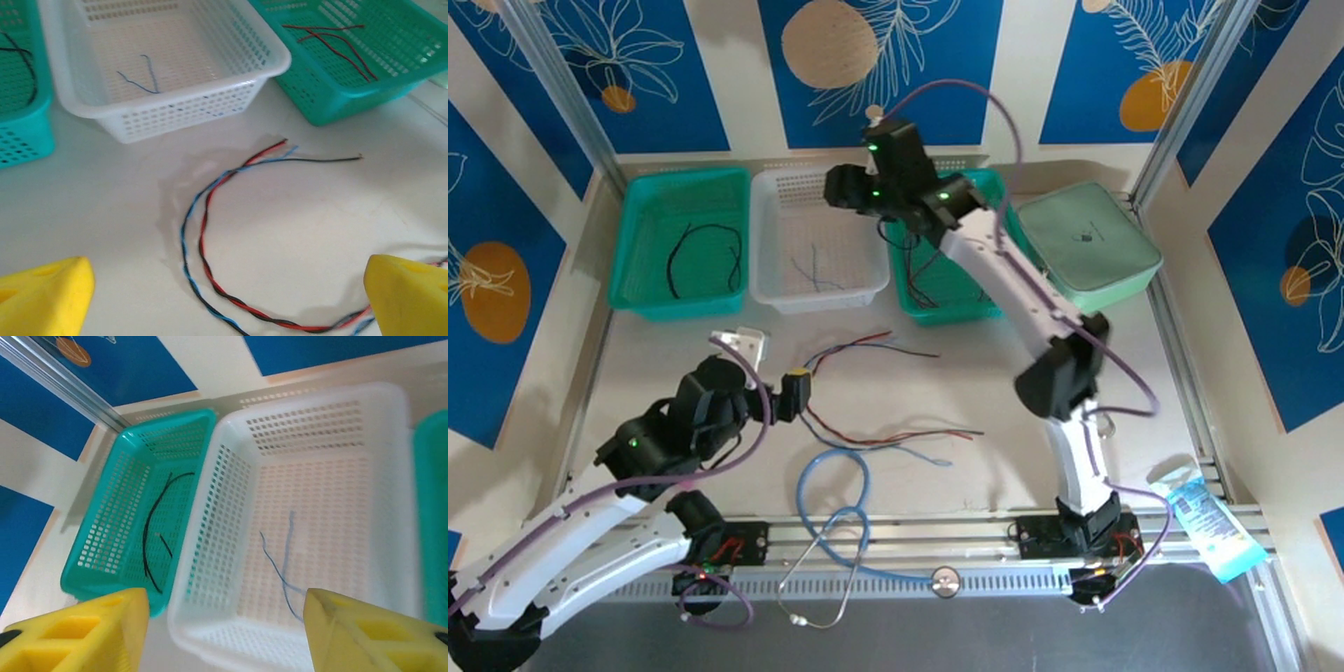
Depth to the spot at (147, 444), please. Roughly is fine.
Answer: about 61 centimetres
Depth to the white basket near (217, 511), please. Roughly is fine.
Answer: about 42 centimetres
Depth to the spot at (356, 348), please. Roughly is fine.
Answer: about 33 centimetres
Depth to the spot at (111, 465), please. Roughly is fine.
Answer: about 57 centimetres
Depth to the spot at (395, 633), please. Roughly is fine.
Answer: about 7 centimetres
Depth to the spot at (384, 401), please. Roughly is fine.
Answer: about 33 centimetres
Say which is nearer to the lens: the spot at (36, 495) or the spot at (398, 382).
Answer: the spot at (398, 382)
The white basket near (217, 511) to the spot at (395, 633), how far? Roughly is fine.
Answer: about 36 centimetres
